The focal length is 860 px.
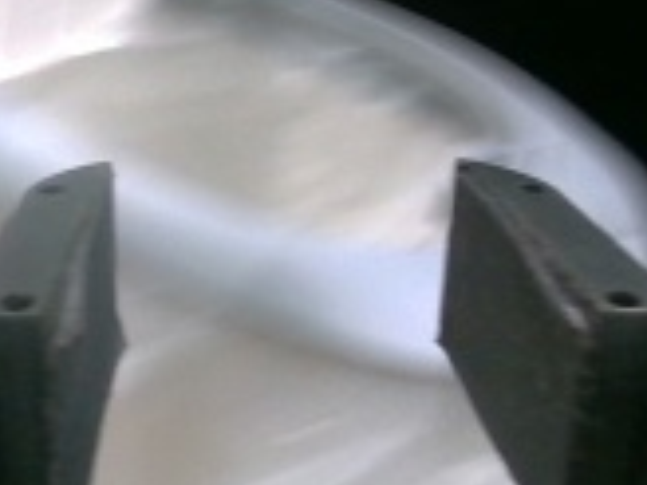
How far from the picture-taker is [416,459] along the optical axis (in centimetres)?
15.3

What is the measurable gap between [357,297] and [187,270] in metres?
0.028

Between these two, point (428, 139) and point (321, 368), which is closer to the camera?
point (321, 368)

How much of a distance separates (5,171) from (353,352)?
0.062 metres

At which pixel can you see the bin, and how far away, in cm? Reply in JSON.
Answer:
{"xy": [155, 356], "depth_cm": 13.8}

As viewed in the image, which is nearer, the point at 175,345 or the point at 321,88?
the point at 175,345

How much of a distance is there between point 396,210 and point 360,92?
0.142 feet

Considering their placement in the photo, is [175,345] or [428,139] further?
[428,139]

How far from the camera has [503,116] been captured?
271 millimetres

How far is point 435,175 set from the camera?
0.298 m

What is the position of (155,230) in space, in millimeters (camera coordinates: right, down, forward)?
(-26, -2, 129)

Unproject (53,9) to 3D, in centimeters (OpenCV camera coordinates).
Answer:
(-8.4, -7.2, 25.3)

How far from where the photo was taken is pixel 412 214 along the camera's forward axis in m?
0.305

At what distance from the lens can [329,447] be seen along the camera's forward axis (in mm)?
149

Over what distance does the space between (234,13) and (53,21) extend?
2.59 inches

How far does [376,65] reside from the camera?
295 mm

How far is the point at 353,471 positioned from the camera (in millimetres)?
151

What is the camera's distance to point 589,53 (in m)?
1.086
